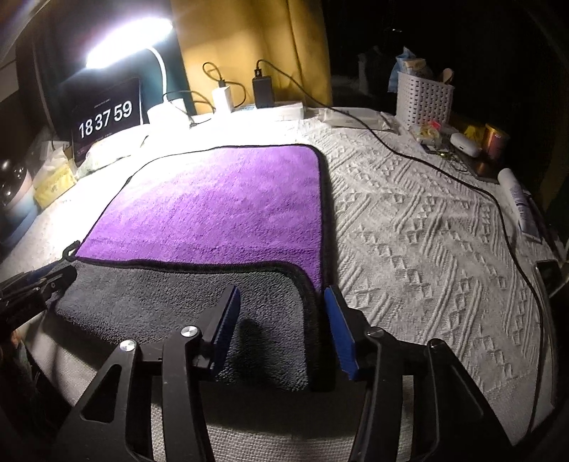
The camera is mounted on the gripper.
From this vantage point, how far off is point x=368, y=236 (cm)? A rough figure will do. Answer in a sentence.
Seen from the camera, point x=368, y=236 lies at a depth of 18cm.
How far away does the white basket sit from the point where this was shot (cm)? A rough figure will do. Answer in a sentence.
The camera is separated from the white basket by 28cm.
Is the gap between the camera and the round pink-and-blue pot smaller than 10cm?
I can't tell, because I don't see any round pink-and-blue pot.
